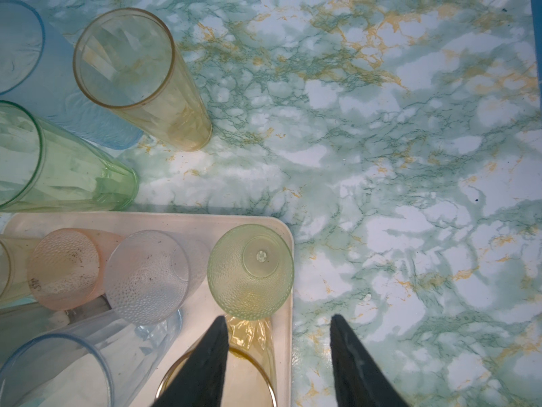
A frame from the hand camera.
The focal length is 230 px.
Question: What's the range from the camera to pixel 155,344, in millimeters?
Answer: 227 mm from the camera.

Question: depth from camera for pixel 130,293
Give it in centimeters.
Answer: 20.5 cm.

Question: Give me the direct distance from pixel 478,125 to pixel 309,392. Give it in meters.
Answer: Around 0.400 m.

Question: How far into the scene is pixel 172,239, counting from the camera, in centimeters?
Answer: 20.8 cm, roughly.

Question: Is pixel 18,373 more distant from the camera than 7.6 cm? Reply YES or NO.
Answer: YES

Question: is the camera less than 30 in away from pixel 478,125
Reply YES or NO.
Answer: YES

